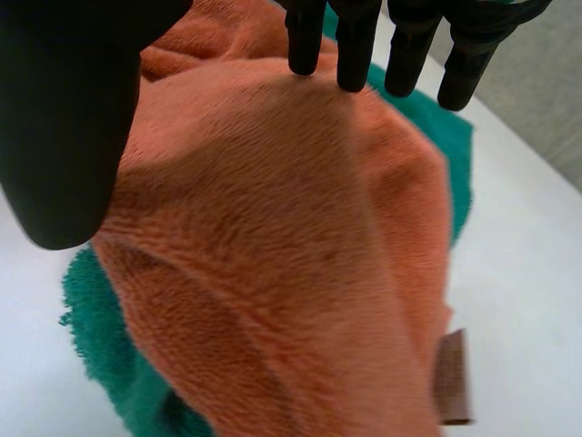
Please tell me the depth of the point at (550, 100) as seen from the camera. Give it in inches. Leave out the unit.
22.4
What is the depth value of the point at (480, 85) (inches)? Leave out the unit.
25.8
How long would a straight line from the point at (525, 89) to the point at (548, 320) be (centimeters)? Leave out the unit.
45.8
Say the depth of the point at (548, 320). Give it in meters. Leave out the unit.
0.302
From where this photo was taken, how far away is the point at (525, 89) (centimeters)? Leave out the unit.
59.7
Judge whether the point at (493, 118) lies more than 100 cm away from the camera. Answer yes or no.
no
